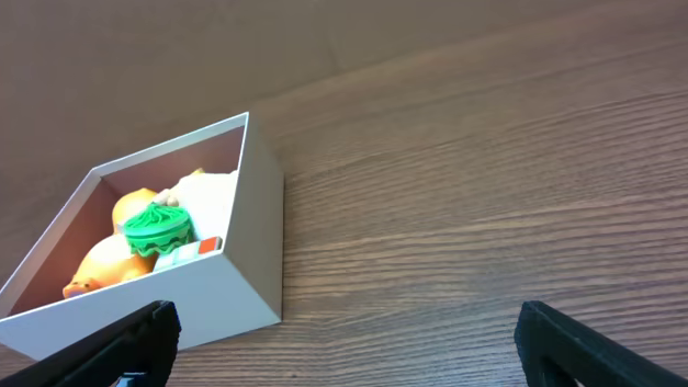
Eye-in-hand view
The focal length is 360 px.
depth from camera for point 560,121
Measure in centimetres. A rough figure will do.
35 centimetres from the camera.
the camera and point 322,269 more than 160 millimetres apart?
Yes.
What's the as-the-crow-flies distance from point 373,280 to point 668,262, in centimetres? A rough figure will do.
About 20 centimetres apart.
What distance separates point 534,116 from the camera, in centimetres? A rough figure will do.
I'd say 37 centimetres.
